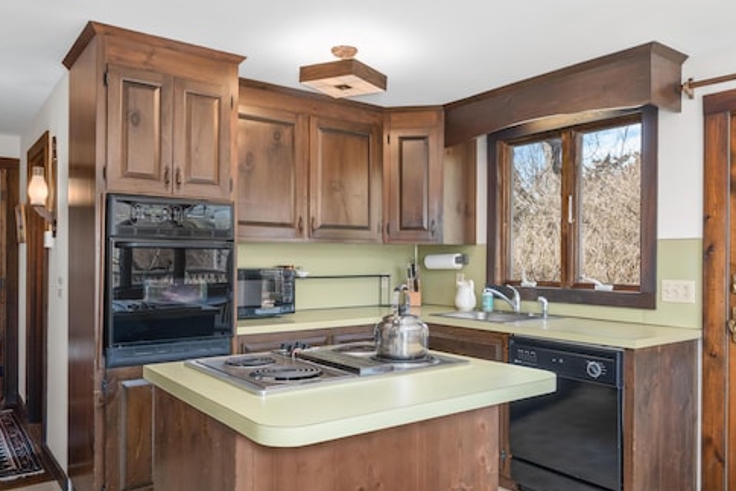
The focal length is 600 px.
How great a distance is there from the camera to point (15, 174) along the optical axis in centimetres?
499

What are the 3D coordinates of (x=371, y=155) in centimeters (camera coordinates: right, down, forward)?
(2, -60, 401)

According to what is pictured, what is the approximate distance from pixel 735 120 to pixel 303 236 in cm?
234

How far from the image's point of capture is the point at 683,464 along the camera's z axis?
297cm

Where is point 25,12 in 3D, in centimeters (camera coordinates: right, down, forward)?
(-144, -98, 246)

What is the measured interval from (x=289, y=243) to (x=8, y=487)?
6.91 ft

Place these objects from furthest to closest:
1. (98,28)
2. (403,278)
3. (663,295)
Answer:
(403,278)
(663,295)
(98,28)

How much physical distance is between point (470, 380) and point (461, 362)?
0.24 m

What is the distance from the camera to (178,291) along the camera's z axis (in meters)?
2.84

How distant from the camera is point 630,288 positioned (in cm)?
335

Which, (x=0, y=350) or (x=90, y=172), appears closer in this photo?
(x=90, y=172)

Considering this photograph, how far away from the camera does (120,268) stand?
266cm

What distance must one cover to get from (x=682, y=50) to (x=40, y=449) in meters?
4.36

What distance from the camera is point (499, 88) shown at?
12.0 ft

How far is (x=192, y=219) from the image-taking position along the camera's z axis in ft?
9.46

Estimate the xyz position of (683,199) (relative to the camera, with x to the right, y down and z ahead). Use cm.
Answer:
(160, -23, 311)

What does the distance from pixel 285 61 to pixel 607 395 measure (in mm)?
2276

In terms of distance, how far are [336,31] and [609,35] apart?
4.07 feet

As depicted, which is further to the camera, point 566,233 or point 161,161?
point 566,233

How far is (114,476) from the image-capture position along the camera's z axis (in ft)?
8.79

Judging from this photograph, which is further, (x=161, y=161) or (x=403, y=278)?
(x=403, y=278)

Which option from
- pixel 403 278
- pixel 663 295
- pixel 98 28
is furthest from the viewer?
pixel 403 278

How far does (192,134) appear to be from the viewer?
2.91 metres
